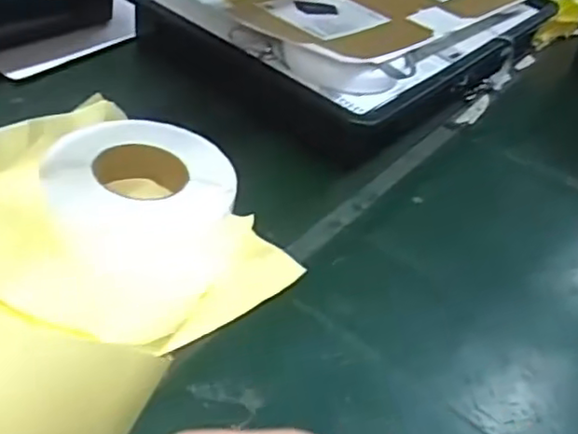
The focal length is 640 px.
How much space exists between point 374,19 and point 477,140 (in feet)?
0.611

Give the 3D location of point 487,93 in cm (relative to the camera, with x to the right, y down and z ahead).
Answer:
(25.9, -16.3, 85.7)

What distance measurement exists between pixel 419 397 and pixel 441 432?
0.102 feet

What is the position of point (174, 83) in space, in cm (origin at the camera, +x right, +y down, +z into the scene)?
(-13.4, -15.6, 73.8)

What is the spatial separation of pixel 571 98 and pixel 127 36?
24.82 inches

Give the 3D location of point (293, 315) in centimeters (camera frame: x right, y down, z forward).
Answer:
(0.3, 7.5, 49.9)

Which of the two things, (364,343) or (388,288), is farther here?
(388,288)

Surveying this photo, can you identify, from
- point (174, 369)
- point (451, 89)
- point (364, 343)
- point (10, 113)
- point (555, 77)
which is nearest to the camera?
point (174, 369)

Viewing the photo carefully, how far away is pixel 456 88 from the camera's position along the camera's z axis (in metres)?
0.840

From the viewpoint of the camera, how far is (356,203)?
62.7 cm

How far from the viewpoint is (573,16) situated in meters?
1.026

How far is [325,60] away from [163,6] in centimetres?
21.1

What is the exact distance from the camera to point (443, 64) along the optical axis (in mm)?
733

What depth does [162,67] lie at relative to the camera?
2.486 ft

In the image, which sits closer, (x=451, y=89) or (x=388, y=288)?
(x=388, y=288)

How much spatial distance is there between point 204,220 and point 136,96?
0.253m

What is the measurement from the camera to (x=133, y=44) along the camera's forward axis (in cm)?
78.2

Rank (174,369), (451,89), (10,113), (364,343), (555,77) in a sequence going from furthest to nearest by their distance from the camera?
(555,77) > (451,89) > (10,113) > (364,343) > (174,369)

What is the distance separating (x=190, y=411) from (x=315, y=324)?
0.121 m

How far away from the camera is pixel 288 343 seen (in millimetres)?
479

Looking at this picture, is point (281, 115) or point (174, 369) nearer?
point (174, 369)

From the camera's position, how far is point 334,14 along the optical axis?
720 millimetres

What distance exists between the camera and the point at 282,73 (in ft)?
2.178
